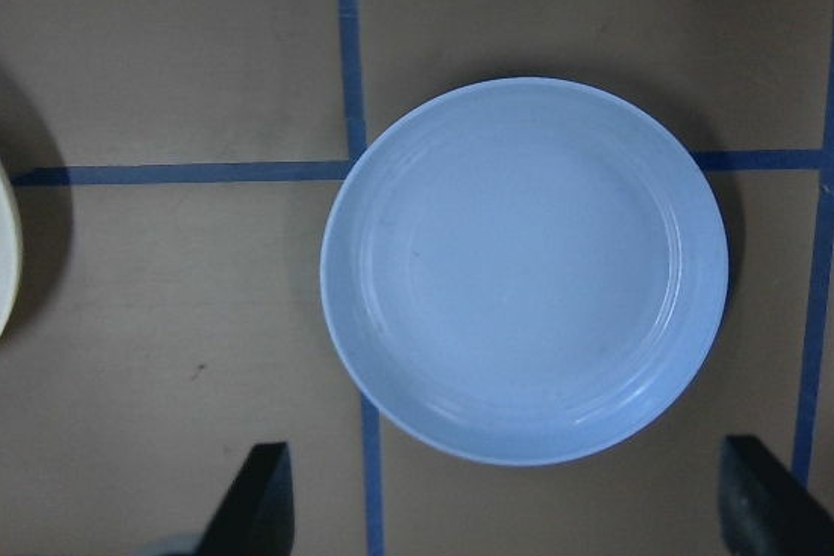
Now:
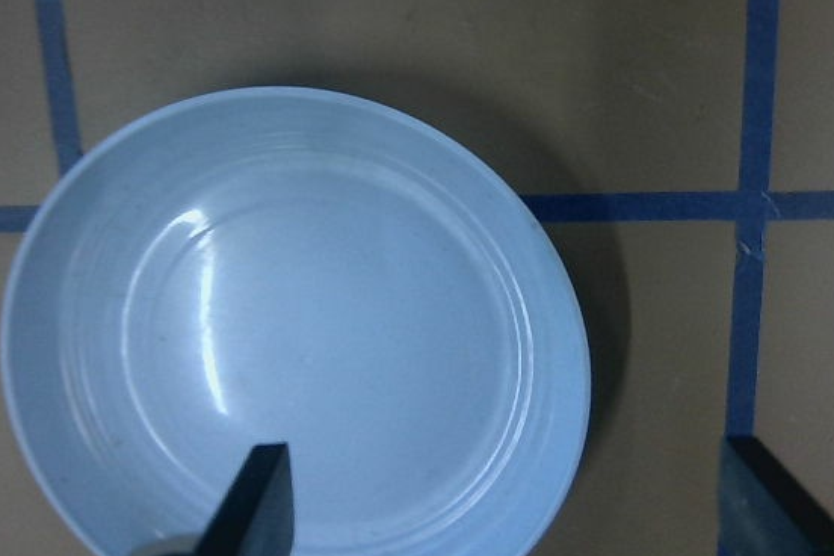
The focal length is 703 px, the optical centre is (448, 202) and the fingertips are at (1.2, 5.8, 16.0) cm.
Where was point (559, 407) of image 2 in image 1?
[700, 300]
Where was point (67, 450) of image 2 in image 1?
[352, 333]
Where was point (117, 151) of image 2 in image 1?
[407, 125]
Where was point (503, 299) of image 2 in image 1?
[661, 223]
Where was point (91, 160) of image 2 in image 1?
[386, 129]
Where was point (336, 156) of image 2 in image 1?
[548, 124]
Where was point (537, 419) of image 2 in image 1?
[681, 309]
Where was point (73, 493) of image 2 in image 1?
[359, 362]
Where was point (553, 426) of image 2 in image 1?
[694, 314]
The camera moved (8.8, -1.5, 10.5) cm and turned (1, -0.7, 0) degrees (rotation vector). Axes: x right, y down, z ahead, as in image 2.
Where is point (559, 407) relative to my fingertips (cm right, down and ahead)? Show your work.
Same point in image 1: (700, 300)
Lens distortion: small
With the camera's turn undone = (700, 300) rotated by (-1, 0.7, 0) degrees = (710, 313)
Shift in x = 710 − 559 = 151 px
Pixels from centre = 710 − 448 = 262 px
Depth = (focal length × move right − pixels from centre × move ahead) ÷ shift = (703 × 8.8 − 262 × 10.5) ÷ 151 = (6186.4 − 2751) ÷ 151 = 3435.4 ÷ 151 = 22.8 cm
Right of the camera = (x − centre x) × depth ÷ focal length = (559 − 448) × 22.8 ÷ 703 = 3.6 cm
Down from the camera = (y − centre y) × depth ÷ focal length = (407 − 202) × 22.8 ÷ 703 = 6.6 cm
Offset = (right, down, depth) − fingertips = (3.6, 6.6, 22.8) − (1.2, 5.8, 16.0) = (2.4, 0.8, 6.8) cm
Between the fingers? no
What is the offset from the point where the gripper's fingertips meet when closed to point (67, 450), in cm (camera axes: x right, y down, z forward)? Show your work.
Same point in image 1: (352, 333)
Lens distortion: small
With the camera's turn undone = (352, 333) rotated by (-1, 0.7, 0) degrees = (360, 346)
Shift in x = 360 − 67 = 293 px
Pixels from centre = 360 − 448 = -88 px
Depth = (focal length × move right − pixels from centre × move ahead) ÷ shift = (703 × 8.8 − (-88) × 10.5) ÷ 293 = (6186.4 − (-924)) ÷ 293 = 7110.4 ÷ 293 = 24.3 cm
Right of the camera = (x − centre x) × depth ÷ focal length = (67 − 448) × 24.3 ÷ 703 = -13.2 cm
Down from the camera = (y − centre y) × depth ÷ focal length = (450 − 202) × 24.3 ÷ 703 = 8.6 cm
Offset = (right, down, depth) − fingertips = (-13.2, 8.6, 24.3) − (1.2, 5.8, 16.0) = (-14.4, 2.8, 8.3) cm
Between the fingers? no
